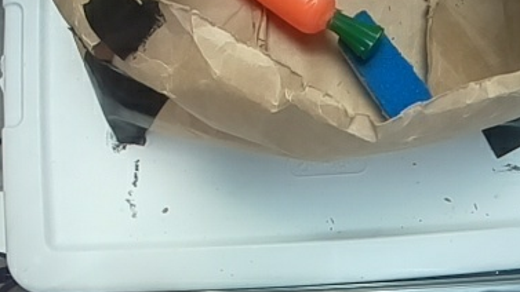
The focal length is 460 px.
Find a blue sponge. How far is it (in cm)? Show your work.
Location: (385, 73)
Edges: (363, 84), (402, 57)
Span in the image = √((402 - 363)² + (84 - 57)²) = 47 px
True span ≈ 2.7 cm
Depth = focal length × true span / span in the image = 460 × 2.7 / 47 = 26.4 cm
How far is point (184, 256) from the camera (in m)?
0.280
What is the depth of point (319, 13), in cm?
25.7
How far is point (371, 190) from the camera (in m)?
0.279
